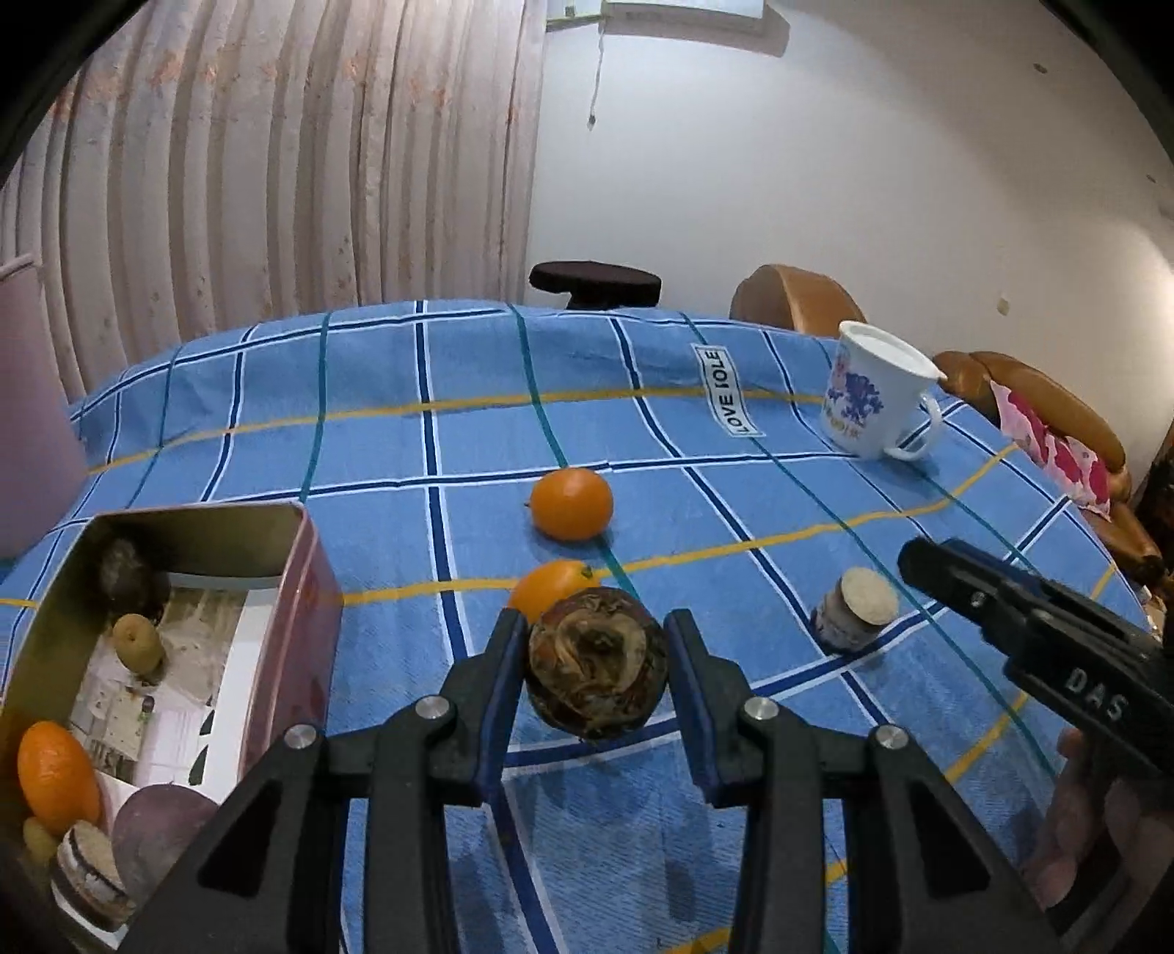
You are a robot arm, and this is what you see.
Question: If the photo were rotated 90 degrees clockwise, which would be further right: the brown mottled round fruit located at [596, 660] or the orange located at [572, 505]?
A: the orange B: the brown mottled round fruit
Answer: A: the orange

Question: A gripper starting at the camera moves straight at a fixed speed. Which of the brown mottled round fruit located at [596, 660] or the orange located at [572, 505] takes more time to reach?
A: the brown mottled round fruit B: the orange
Answer: B: the orange

